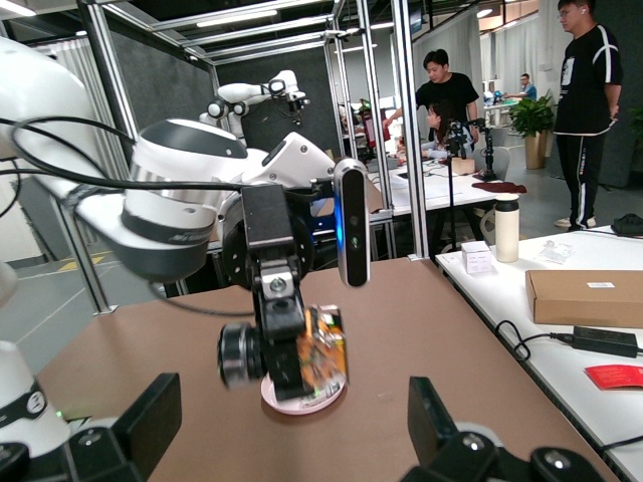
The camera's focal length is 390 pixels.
right shift needed to reach the switch near 324,359?
Answer:
Yes.
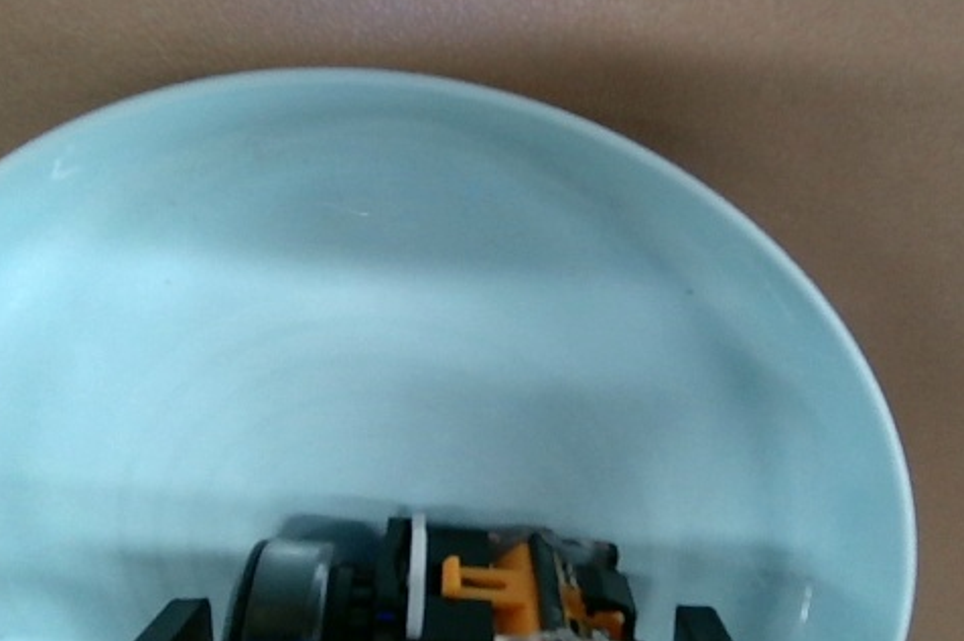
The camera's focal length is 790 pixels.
right shift needed to reach the blue plate near 92,355?
Answer:
No.
